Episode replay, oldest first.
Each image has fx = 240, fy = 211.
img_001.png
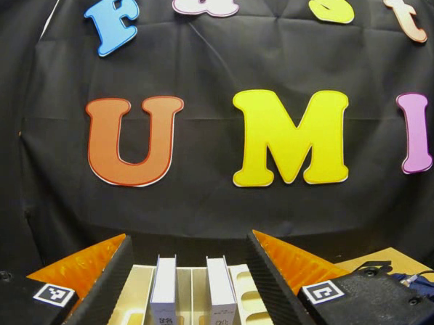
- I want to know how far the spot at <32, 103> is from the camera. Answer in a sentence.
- That's 59.7 cm.
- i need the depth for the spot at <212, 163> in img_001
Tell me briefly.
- About 61.2 cm from the camera.
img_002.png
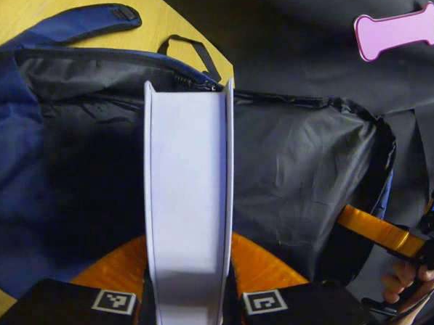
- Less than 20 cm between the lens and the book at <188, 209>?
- yes
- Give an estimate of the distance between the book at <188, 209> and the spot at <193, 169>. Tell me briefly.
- Straight line: 2.2 cm.
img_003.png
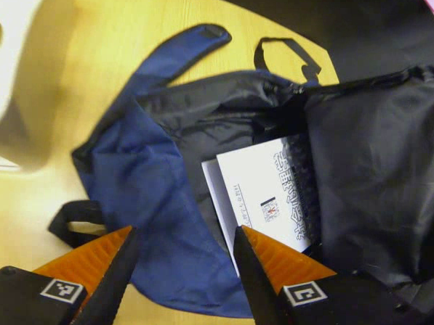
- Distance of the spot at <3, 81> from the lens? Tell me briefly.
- Maybe 7.6 cm.
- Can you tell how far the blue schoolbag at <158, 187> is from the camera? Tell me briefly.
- Estimated at 21.9 cm.
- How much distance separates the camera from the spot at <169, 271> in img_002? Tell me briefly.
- Looks like 10.5 cm.
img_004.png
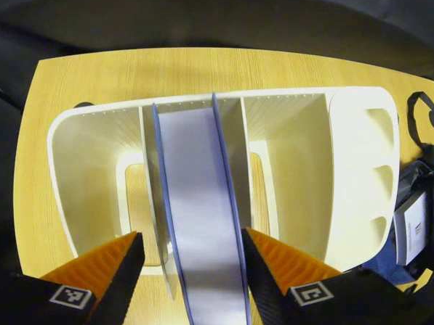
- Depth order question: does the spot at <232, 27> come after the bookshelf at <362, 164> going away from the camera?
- yes
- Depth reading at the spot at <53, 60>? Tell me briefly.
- 30.2 cm or so.
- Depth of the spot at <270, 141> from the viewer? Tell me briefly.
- Close to 32.5 cm.
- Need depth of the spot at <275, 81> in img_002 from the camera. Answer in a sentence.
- The camera is 64.5 cm from the spot at <275, 81> in img_002.
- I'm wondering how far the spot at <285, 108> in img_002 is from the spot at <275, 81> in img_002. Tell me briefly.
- ~51.9 cm
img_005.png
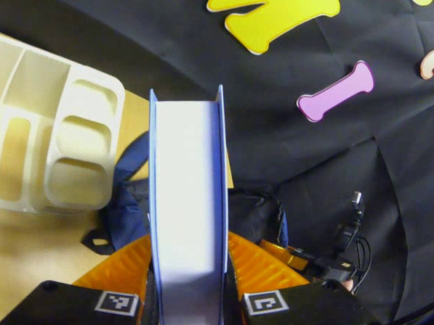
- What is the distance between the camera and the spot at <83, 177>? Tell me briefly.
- Depth: 27.0 cm.
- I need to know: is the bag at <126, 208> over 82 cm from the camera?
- no
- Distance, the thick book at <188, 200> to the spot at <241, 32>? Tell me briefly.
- Roughly 47.2 cm in a straight line.
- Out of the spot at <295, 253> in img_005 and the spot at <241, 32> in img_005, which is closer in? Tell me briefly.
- The spot at <295, 253> in img_005.
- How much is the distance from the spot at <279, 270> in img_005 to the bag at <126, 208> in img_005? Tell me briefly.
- Close to 39.7 cm.
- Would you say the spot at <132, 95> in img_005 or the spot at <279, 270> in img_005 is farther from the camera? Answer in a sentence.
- That's the spot at <132, 95> in img_005.
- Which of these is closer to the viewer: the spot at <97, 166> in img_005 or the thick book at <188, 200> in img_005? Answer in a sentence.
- The thick book at <188, 200> in img_005 is closer to the camera.
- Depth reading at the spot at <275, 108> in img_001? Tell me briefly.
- 59.9 cm.
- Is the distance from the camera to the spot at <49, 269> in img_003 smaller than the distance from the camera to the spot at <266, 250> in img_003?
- yes
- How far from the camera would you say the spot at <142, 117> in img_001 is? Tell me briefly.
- Close to 60.6 cm.
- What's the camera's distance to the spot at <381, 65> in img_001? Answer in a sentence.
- It's roughly 58.6 cm from the lens.
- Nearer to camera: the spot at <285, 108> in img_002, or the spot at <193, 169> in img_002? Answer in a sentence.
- Pretty sure it's the spot at <193, 169> in img_002.
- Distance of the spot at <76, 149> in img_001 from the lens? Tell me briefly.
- Somewhere near 60.6 cm.
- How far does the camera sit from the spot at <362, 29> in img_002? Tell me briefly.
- Depth: 37.2 cm.
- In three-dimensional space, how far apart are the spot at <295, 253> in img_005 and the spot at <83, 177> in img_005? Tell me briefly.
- Approximately 32.8 cm.
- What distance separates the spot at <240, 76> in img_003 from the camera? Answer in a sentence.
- It's about 23.3 cm away.
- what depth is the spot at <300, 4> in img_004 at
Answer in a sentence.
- The depth is 24.8 cm.
